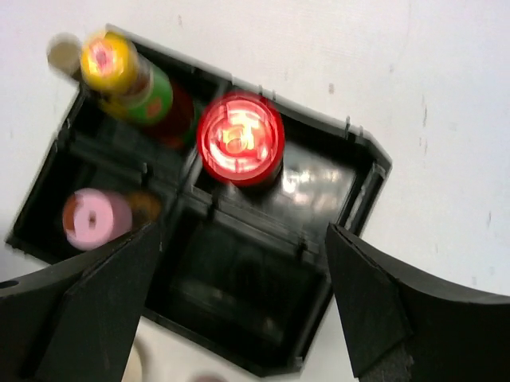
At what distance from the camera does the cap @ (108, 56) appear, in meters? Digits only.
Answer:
0.185
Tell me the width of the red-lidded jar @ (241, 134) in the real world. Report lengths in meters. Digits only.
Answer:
0.063
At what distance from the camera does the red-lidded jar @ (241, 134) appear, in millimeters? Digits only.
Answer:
225
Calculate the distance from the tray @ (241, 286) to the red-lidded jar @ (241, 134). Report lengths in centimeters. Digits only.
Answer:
20.0
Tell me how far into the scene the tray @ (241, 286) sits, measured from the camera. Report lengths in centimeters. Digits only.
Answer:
35.9
